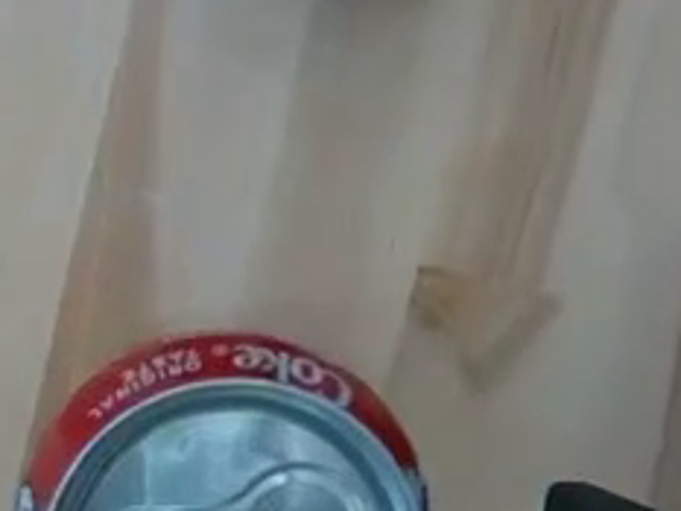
The spot at pixel (448, 427) is how far from the spot at pixel (238, 121), in cm? No need to be exact. Just the number.
=> 10
What's the as-the-crow-flies distance from the spot at pixel (296, 197) to the spot at pixel (48, 141), in cm? No need to be exact. Just the number.
=> 7
Could you work out the distance between the spot at pixel (314, 112) and the spot at pixel (480, 71), in cm? No need to be exact. Just the number.
=> 5
Report the depth value at the spot at pixel (448, 427). In cm, please. No need to be exact. Just the number.
=> 26
Estimate depth: the spot at pixel (480, 71). In cm, please. No need to be exact. Just the number.
=> 27
